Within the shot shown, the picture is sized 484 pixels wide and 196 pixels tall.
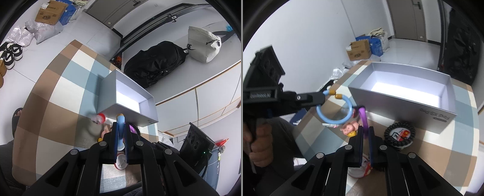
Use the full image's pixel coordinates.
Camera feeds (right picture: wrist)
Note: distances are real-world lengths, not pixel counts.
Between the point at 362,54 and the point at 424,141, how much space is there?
110.0cm

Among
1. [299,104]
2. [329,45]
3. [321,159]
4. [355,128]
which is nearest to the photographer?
[321,159]

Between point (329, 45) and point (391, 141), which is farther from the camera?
point (329, 45)

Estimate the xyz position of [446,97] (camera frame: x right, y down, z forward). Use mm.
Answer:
(150, -14, 127)

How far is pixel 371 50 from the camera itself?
3.648 ft

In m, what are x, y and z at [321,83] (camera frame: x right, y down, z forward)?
(-0.524, -0.255, 0.978)

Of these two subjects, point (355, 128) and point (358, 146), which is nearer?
point (358, 146)

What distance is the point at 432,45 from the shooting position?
1.321 meters

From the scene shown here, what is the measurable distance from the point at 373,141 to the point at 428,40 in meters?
2.507

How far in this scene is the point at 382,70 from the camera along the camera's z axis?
0.205 metres

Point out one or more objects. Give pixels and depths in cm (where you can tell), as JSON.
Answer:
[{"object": "round white-red badge", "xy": [359, 170], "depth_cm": 11.9}, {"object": "purple bracelet", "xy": [364, 119]}, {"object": "silver box", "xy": [408, 108], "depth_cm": 12.3}, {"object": "black bead bracelet", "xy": [399, 135]}]

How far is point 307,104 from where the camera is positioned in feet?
0.369

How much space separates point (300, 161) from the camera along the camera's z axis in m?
0.137

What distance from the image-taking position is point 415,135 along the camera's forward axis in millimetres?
133

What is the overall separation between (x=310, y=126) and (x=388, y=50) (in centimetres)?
162.2

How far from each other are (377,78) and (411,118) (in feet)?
0.456

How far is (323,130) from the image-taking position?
0.185 meters

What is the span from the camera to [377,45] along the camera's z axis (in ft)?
3.679
